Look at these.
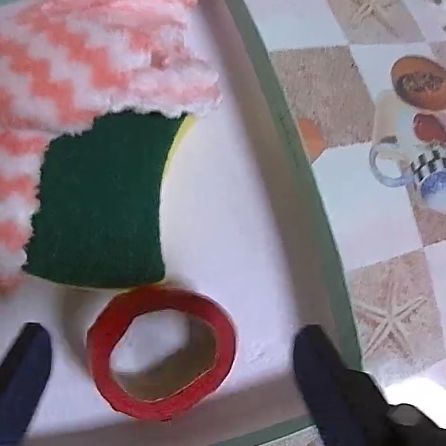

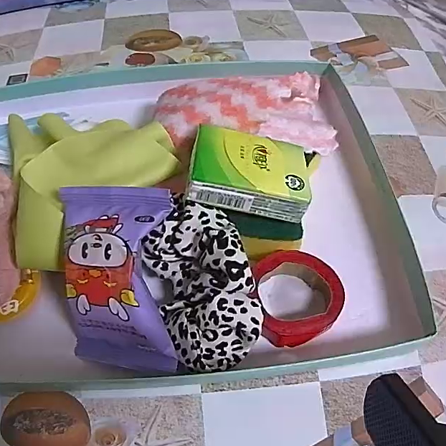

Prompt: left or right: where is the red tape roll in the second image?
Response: right

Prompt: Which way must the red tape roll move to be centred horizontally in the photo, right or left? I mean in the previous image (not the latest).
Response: right

